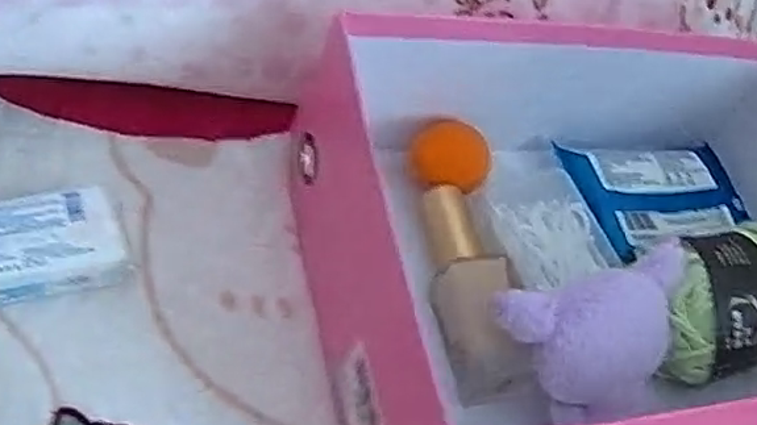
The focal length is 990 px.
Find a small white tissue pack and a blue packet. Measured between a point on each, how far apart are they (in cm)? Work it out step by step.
Small white tissue pack: at (30, 241), depth ≈ 42.5 cm
Blue packet: at (653, 192), depth ≈ 54.6 cm
Difference in the image plane ≈ 32.2 cm
Depth difference = 54.6 - 42.5 = 12.1 cm
Distance = √(difference in the image plane² + depth difference²) = √(32.2² + 12.1²) = 34.4 cm
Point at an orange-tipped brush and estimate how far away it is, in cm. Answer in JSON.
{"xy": [449, 155], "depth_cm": 50.2}
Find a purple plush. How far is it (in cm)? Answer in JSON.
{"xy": [587, 340], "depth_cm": 42.9}
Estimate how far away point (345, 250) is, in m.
0.43
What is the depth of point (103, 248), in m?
0.43
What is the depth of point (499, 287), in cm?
47.2
